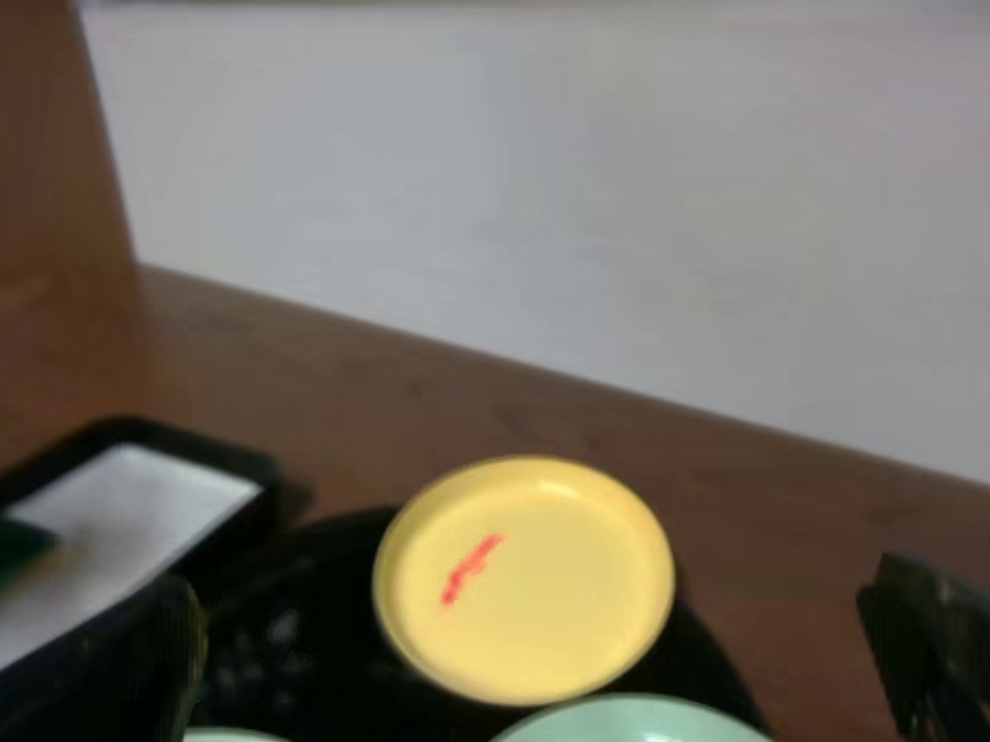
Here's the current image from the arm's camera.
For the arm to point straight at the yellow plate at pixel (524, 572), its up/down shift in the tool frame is 9 in down.
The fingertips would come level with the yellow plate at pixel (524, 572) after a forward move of 11 in.
